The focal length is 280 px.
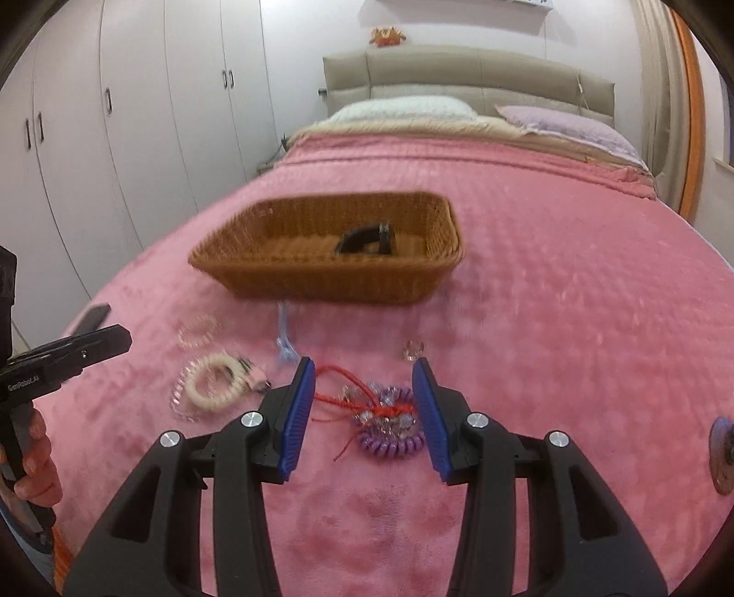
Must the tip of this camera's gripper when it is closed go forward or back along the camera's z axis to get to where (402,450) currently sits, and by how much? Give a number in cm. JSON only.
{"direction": "forward", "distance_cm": 2.4}

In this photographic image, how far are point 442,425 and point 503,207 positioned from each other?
0.493 m

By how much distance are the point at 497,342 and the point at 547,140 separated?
43.33 inches

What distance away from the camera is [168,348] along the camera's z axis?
9.63 inches

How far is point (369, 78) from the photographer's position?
130.8cm

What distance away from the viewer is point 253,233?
37.4cm

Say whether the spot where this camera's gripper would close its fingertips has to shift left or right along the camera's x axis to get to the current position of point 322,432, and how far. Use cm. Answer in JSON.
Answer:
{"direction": "left", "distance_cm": 3.0}

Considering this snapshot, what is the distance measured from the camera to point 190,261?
262 mm

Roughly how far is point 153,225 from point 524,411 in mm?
1452

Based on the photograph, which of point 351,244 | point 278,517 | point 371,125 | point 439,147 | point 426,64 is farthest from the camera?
point 426,64

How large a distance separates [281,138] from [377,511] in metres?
2.269

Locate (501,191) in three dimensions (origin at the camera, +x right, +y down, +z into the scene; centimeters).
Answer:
(30.1, -23.9, 54.6)

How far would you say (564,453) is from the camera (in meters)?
0.057

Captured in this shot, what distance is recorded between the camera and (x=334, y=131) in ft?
3.425

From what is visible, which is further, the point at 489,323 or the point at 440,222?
the point at 440,222

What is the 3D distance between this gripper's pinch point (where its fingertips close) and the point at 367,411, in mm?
57

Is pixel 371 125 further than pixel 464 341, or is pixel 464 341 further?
pixel 371 125

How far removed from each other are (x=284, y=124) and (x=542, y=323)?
2170 millimetres

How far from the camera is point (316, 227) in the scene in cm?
38.9

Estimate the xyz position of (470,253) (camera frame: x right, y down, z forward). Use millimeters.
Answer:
(131, -57, 336)

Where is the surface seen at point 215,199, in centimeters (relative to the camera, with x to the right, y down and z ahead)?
(-86.4, -57.0, 139.5)

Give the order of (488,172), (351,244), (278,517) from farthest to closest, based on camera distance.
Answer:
(488,172) > (351,244) > (278,517)

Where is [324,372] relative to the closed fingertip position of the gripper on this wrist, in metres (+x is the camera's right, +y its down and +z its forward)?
(-0.034, 0.021, 0.086)

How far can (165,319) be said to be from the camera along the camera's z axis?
285 mm

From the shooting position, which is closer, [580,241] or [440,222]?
[440,222]

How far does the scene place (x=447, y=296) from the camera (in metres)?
0.274

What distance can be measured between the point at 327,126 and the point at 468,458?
1.282m
